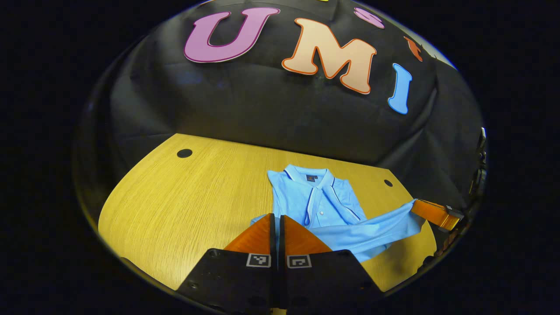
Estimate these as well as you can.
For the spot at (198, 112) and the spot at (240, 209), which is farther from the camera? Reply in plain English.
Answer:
That would be the spot at (198, 112).
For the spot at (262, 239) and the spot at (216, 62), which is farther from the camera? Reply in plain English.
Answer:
That would be the spot at (216, 62).
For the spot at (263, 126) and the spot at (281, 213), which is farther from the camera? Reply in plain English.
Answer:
That would be the spot at (263, 126).
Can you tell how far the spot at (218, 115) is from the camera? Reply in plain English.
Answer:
Roughly 0.410 m.
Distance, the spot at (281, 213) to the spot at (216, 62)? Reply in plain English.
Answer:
Just about 0.500 m.
